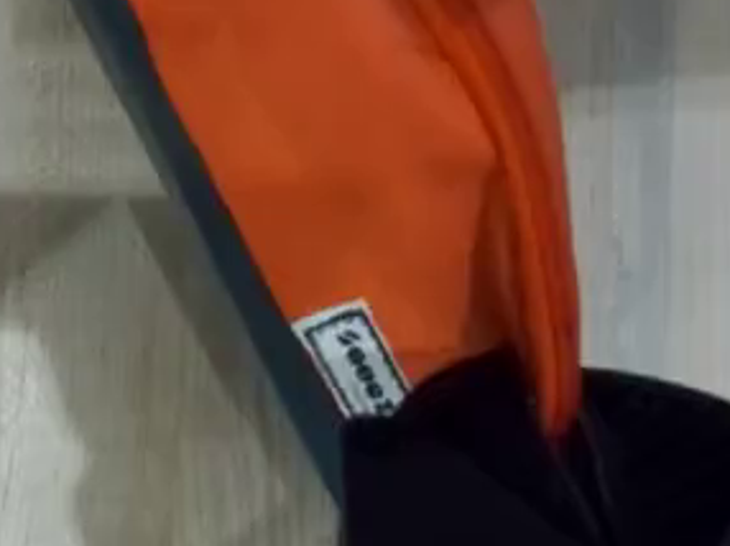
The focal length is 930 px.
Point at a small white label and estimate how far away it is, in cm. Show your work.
Pixel: (350, 358)
Endpoints: (322, 377), (385, 344)
Span in pixels = √((385 - 322)² + (377 - 344)²) = 71 px
Actual span ≈ 1.6 cm
Distance = focal length · actual span / span in pixels = 930 · 1.6 / 71 = 21.0 cm
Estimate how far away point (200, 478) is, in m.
0.257
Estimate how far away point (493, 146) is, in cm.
18.5
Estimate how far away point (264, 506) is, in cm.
26.2
